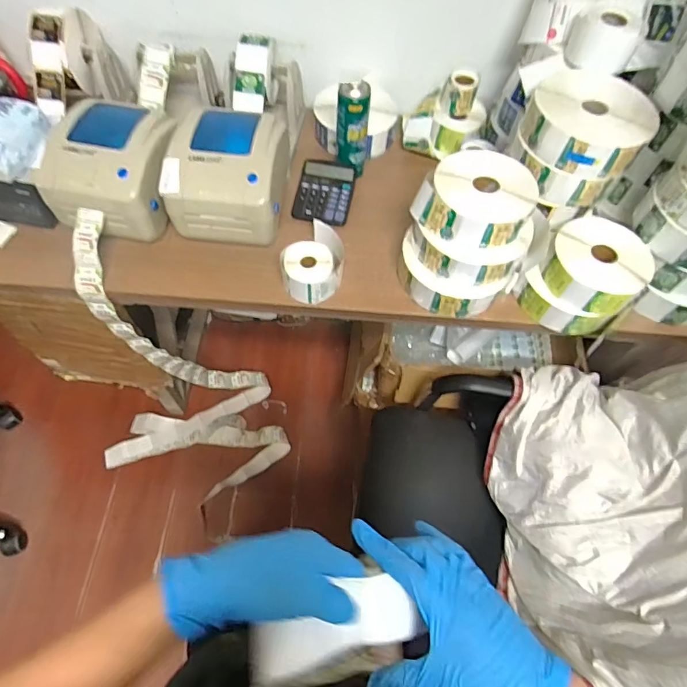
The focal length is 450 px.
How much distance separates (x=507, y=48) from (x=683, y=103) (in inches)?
15.05

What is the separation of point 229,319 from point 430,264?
41.10 inches

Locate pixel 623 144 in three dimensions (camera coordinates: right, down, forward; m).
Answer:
(0.440, -0.313, 0.714)

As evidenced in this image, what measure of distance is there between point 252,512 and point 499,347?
0.872 m

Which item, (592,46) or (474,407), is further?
(474,407)

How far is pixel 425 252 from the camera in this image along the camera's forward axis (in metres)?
0.800

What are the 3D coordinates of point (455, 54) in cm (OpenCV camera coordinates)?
(24.9, -64.3, 101.1)

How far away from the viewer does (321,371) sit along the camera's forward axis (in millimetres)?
1648

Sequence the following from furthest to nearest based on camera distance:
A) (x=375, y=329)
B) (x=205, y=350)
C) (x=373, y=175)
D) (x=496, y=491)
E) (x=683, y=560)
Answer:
1. (x=205, y=350)
2. (x=375, y=329)
3. (x=373, y=175)
4. (x=496, y=491)
5. (x=683, y=560)

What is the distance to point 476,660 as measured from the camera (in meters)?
0.335

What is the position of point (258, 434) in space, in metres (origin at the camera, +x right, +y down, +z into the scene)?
(-0.269, 0.287, 1.428)

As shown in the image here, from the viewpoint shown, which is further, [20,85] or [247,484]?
[247,484]

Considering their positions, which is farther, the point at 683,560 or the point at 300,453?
the point at 300,453

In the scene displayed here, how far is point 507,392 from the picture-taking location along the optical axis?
0.928 m

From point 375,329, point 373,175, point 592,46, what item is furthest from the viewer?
point 375,329

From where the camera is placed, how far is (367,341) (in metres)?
1.248

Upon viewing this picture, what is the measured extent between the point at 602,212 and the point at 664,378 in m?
0.366

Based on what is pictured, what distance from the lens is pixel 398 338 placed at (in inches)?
46.04

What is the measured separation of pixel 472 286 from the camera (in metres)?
0.798

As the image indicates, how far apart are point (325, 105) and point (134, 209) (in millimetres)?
502

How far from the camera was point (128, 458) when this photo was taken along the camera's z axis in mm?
1409

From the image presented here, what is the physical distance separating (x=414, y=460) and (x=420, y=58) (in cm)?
93.1

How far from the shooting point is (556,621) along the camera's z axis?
2.652 ft
